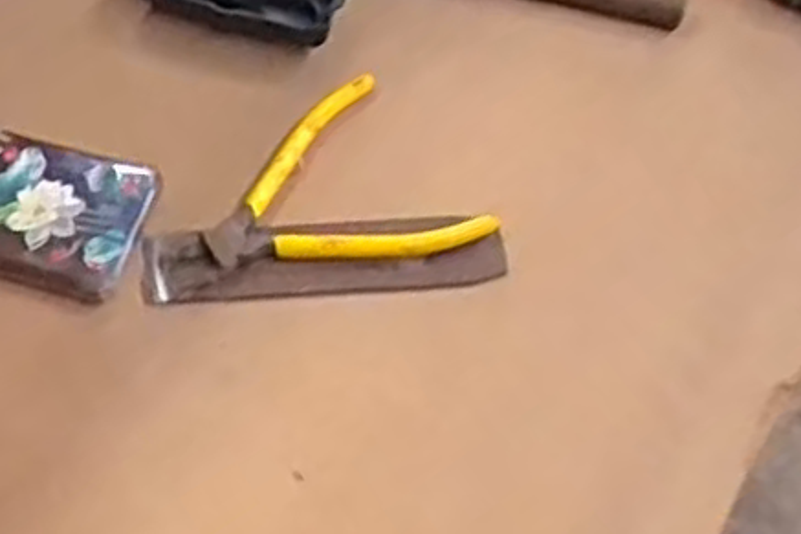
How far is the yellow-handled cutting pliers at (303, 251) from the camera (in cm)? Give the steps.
Edge pixels: (142, 247), (501, 226)
Actual size across the line of sight ≈ 17.3 cm
Apparent size = √((501 − 142)² + (247 − 226)²) = 360 px
Focal length ≈ 1190 px
Distance = focal length × actual size ÷ apparent size = 1190 × 17.3 ÷ 360 = 57.2 cm
